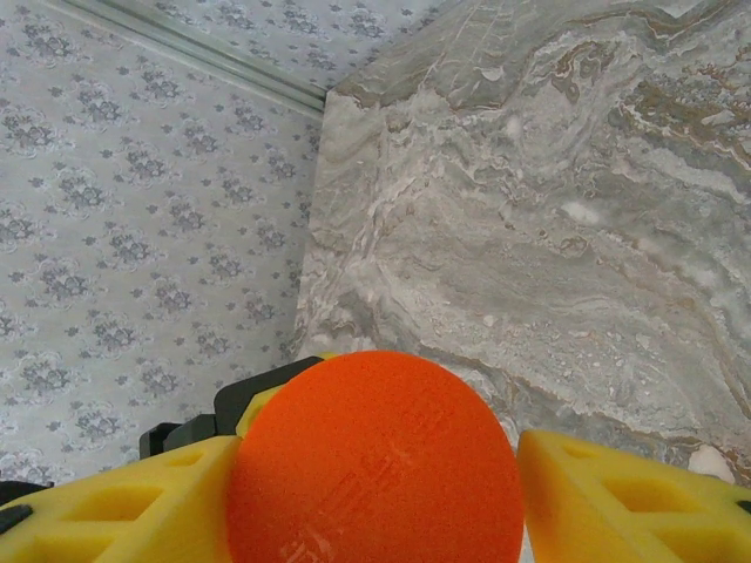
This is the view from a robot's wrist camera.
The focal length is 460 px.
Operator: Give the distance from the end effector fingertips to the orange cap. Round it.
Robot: 2cm
